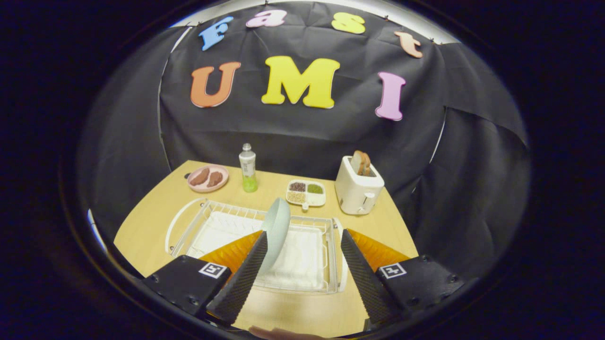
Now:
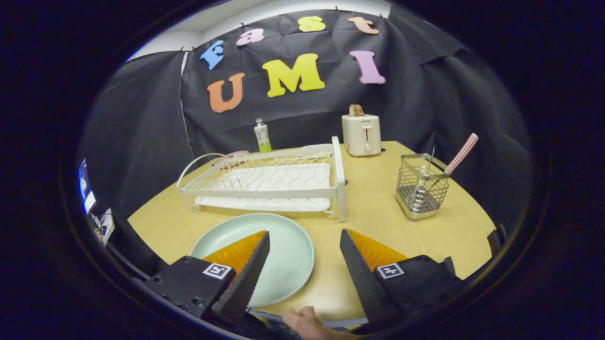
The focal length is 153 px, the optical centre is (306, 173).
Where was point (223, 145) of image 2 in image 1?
[197, 147]
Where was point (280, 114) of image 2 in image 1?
[270, 128]
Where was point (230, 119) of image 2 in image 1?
[210, 118]
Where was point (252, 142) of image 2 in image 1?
[232, 153]
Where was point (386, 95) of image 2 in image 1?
[394, 132]
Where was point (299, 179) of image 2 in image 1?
[290, 245]
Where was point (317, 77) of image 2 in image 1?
[328, 93]
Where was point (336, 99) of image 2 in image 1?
[340, 127]
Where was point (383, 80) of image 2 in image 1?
[399, 117]
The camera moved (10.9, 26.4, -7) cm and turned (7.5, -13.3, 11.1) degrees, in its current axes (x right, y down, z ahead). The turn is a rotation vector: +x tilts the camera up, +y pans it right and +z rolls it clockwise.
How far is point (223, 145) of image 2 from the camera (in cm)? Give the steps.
In image 1: (197, 147)
Lens distortion: too large to triangulate
Depth ~ 91.8 cm
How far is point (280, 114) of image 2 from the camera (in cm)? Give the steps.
In image 1: (270, 128)
Lens distortion: too large to triangulate
Depth ~ 83.0 cm
